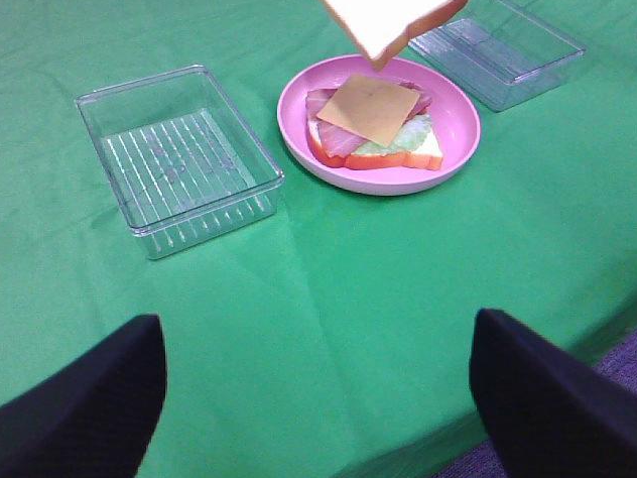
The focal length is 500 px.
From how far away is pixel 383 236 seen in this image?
45.5 cm

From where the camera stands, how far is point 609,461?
0.071 metres

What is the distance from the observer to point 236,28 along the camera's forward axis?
2.153ft

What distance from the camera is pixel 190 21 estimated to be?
2.169 feet

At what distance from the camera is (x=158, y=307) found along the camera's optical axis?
1.308 ft

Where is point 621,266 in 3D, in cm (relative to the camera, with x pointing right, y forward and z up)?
(27.0, 45.1, -2.4)

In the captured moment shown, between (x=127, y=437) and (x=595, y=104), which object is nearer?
(x=127, y=437)

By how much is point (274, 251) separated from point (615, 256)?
30.7cm

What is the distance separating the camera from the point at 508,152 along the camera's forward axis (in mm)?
533

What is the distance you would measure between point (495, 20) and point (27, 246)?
0.625 metres

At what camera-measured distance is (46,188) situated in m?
0.468

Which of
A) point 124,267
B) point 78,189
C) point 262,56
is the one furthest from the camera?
point 262,56

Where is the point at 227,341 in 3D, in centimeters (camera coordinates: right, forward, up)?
(-7.0, 38.4, -7.8)

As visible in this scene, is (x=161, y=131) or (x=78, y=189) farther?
(x=161, y=131)

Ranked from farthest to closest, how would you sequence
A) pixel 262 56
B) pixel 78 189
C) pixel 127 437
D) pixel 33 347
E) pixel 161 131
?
1. pixel 262 56
2. pixel 161 131
3. pixel 78 189
4. pixel 33 347
5. pixel 127 437

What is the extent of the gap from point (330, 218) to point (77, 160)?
257mm

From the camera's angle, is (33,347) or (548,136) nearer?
(33,347)

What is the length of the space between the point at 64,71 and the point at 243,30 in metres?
0.227

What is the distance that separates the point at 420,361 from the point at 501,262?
126 mm

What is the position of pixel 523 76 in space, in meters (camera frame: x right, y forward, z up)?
(0.225, 0.543, 0.179)

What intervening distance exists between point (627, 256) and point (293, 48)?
1.455ft

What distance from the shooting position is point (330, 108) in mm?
515

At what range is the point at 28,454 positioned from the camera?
67mm
